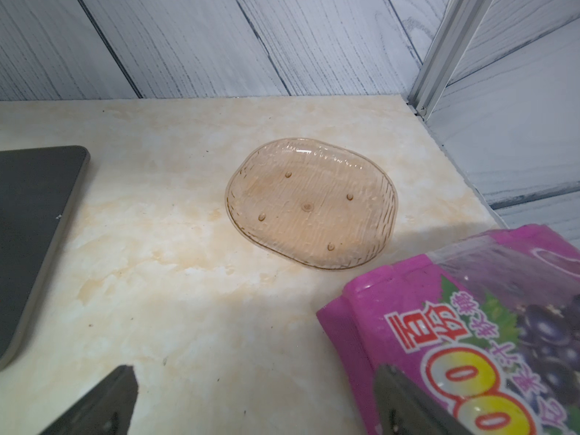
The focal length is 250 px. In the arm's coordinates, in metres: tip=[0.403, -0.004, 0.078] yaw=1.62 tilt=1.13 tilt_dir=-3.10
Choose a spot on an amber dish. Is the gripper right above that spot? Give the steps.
Amber dish: pixel (311, 202)
Going straight down, the gripper lands at: (256, 386)
Error right in the image ≈ 0.050 m
Error up in the image ≈ 0.140 m
Image right, in the arm's axes = (cos(yaw), sin(yaw)) = (cos(1.62), sin(1.62)) = (-0.049, 0.999)
Image up, in the arm's axes = (-sin(yaw), cos(yaw)) = (-0.999, -0.049)
Move = error right × image right + error up × image up = 0.050 × (-0.049, 0.999) + 0.140 × (-0.999, -0.049) = (-0.142, 0.043) m
Goal = tip + move = (0.403, -0.004) + (-0.142, 0.043) = (0.261, 0.039) m
Length of the move = √((-0.142)² + 0.043²) = 0.148 m
Lined up (within 0.02 m)? 0.148 ≥ 0.02, so no
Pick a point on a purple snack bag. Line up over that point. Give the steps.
Purple snack bag: pixel (480, 319)
Going straight down, the gripper lands at: (256, 386)
Error right in the image ≈ 0.106 m
Error up in the image ≈ 0.022 m
Image right, in the arm's axes = (cos(yaw), sin(yaw)) = (cos(1.62), sin(1.62)) = (-0.049, 0.999)
Image up, in the arm's axes = (-sin(yaw), cos(yaw)) = (-0.999, -0.049)
Move = error right × image right + error up × image up = 0.106 × (-0.049, 0.999) + 0.022 × (-0.999, -0.049) = (-0.027, 0.105) m
Goal = tip + move = (0.403, -0.004) + (-0.027, 0.105) = (0.376, 0.101) m
Length of the move = √((-0.027)² + 0.105²) = 0.108 m
Lined up already (within 0.02 m)? 0.108 ≥ 0.02, so no
